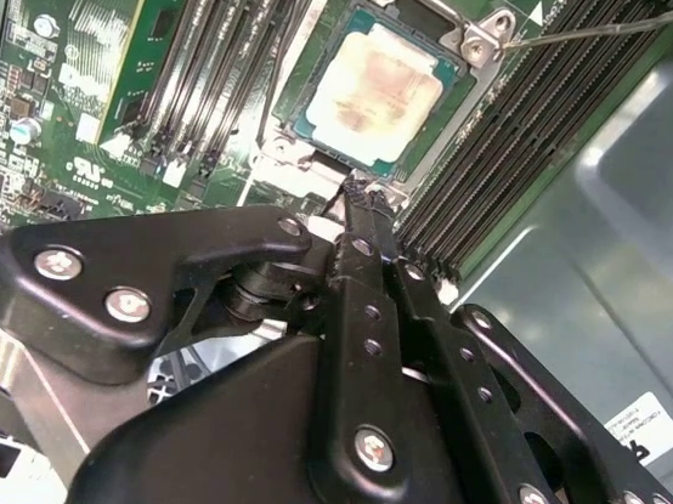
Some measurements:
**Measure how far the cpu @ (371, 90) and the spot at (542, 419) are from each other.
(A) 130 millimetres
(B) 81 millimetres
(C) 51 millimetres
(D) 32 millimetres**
(A) 130 millimetres

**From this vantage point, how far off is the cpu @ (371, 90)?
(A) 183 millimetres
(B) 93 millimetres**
(A) 183 millimetres

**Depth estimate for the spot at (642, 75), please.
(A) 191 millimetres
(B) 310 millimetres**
(A) 191 millimetres

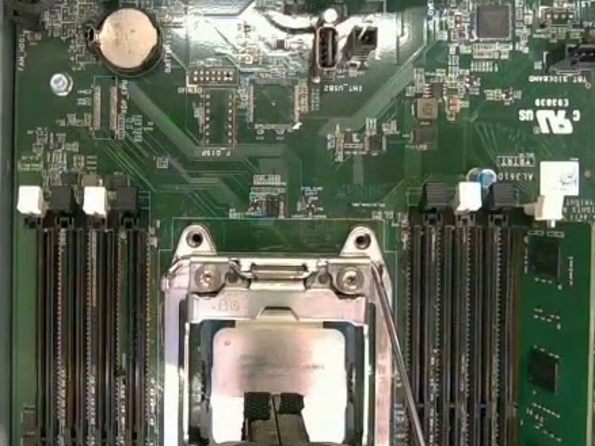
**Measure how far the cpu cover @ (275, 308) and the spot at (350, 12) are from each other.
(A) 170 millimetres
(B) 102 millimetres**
(B) 102 millimetres

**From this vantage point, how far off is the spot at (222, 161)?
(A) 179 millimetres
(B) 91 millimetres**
(A) 179 millimetres

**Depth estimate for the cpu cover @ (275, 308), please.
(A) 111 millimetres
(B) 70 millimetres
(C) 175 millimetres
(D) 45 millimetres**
(C) 175 millimetres

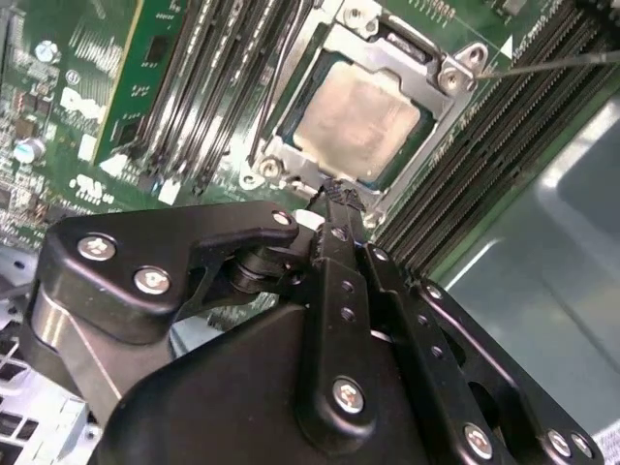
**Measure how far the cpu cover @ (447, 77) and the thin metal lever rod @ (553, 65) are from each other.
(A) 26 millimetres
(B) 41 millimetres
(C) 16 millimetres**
(B) 41 millimetres

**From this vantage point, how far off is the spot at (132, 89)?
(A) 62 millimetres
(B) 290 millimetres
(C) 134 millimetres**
(C) 134 millimetres

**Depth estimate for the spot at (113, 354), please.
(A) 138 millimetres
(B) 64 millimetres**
(B) 64 millimetres

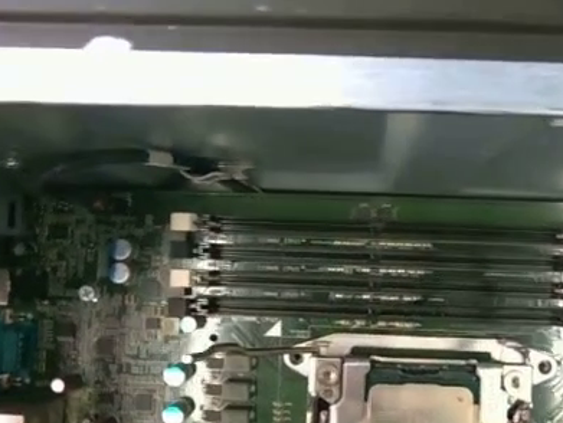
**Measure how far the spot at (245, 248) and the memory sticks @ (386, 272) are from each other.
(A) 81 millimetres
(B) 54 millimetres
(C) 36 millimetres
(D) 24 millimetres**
(B) 54 millimetres

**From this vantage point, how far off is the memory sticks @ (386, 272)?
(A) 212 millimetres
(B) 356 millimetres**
(A) 212 millimetres

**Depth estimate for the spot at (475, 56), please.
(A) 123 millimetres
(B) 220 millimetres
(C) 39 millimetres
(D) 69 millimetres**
(D) 69 millimetres

